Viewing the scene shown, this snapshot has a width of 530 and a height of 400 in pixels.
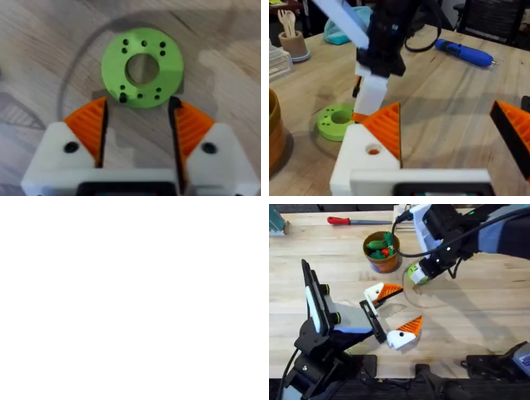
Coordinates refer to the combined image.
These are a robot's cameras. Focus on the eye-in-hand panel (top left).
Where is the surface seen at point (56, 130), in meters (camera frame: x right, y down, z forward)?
(-0.060, 0.026, 0.162)

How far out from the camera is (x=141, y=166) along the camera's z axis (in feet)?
0.881

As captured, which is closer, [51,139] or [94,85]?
[51,139]

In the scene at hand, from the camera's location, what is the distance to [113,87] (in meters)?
0.219

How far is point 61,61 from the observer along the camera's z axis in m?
0.233

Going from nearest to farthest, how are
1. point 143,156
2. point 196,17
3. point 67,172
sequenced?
point 67,172 → point 196,17 → point 143,156

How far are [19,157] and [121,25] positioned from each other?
0.727 feet

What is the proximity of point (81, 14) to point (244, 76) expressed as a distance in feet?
0.641

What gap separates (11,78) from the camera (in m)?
0.243

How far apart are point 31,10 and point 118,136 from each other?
0.177 meters

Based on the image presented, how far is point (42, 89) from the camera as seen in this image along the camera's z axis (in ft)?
0.803

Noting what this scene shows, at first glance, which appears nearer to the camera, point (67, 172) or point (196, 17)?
point (67, 172)

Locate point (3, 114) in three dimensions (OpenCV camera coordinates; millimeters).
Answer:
(-161, 21, 258)

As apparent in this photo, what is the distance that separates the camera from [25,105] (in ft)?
0.827

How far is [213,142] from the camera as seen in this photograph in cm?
14.5

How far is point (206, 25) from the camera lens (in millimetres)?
212

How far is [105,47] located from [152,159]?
15.5 cm
